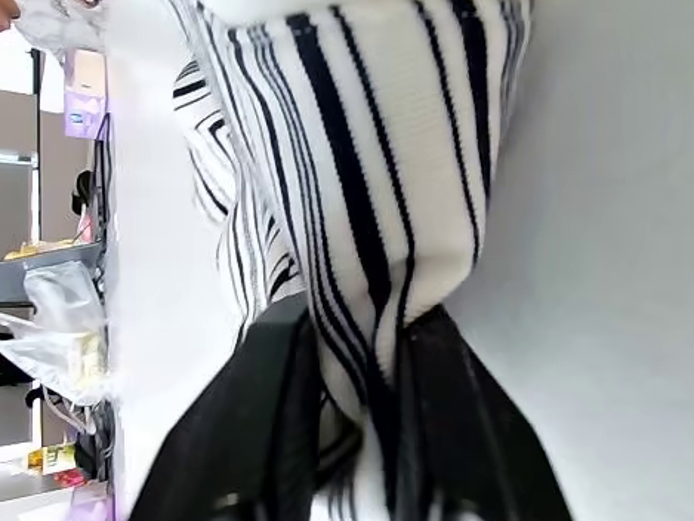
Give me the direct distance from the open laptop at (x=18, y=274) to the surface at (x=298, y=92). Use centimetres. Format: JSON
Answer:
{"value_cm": 100.6}
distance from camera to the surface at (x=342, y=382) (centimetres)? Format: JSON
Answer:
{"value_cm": 7.4}
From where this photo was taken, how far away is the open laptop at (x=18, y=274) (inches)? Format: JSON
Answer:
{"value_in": 34.3}
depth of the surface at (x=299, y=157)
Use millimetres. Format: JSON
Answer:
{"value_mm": 71}
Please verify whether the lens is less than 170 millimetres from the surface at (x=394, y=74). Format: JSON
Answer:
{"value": true}
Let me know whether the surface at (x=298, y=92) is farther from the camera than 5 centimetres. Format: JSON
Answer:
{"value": true}
